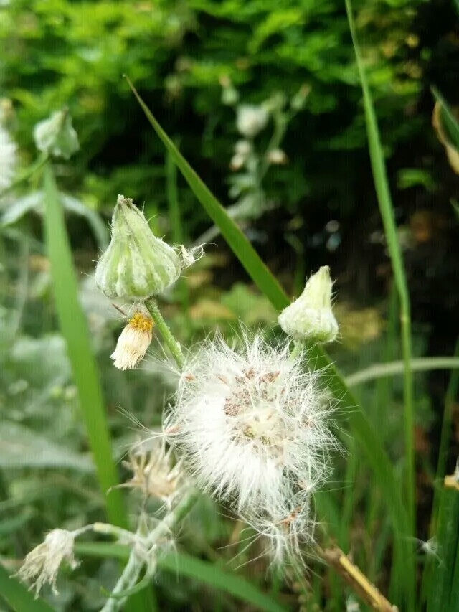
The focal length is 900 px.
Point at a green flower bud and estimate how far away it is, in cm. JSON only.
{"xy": [135, 257], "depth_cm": 15.4}
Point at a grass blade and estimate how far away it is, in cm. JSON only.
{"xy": [317, 351], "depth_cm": 16.9}
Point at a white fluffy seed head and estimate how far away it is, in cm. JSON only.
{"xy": [254, 431], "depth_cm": 16.4}
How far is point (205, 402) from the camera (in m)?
0.167
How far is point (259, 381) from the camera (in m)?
0.170
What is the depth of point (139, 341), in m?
0.159
